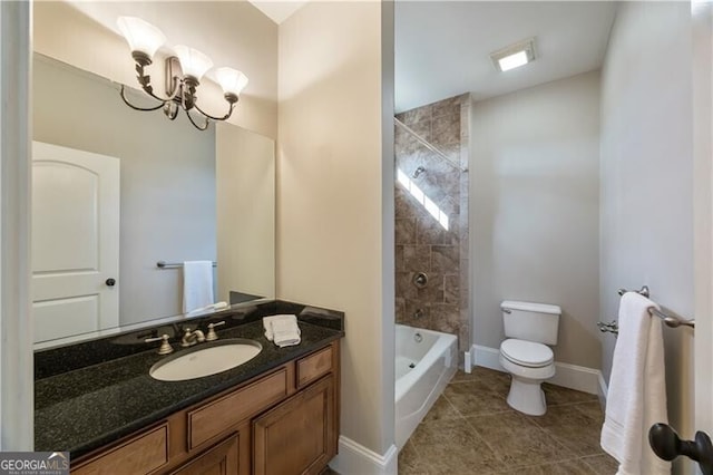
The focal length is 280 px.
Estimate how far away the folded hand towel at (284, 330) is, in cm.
148.5
